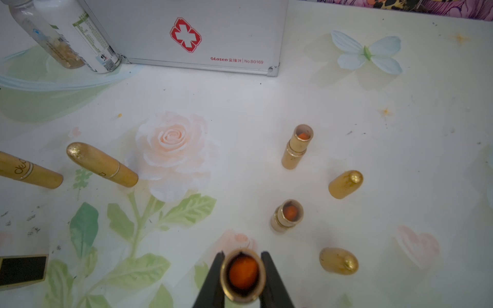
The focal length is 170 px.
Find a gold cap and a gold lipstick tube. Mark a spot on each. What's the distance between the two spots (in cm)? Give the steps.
Gold cap: at (348, 182), depth ≈ 16.0 cm
Gold lipstick tube: at (83, 153), depth ≈ 14.1 cm
Difference in the image plane ≈ 23.0 cm
Depth difference = 16.0 − 14.1 = 1.9 cm
Straight-line distance = √(difference in the image plane² + depth difference²) = √(23.0² + 1.9²) = 23.1 cm
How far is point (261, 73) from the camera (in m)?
0.26
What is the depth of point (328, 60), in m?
0.27
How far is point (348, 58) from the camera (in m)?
0.27
